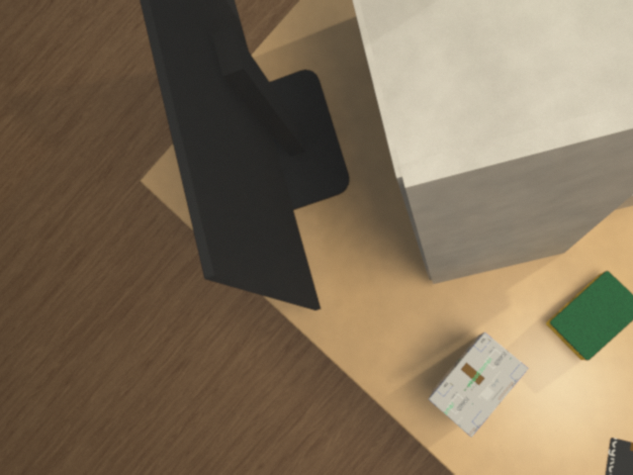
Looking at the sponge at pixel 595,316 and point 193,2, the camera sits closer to point 193,2.
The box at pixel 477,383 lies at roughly 62 cm from the camera.
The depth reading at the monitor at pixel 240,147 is 61 cm.
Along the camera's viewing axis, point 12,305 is 196 cm out.
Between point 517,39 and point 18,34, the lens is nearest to point 517,39.
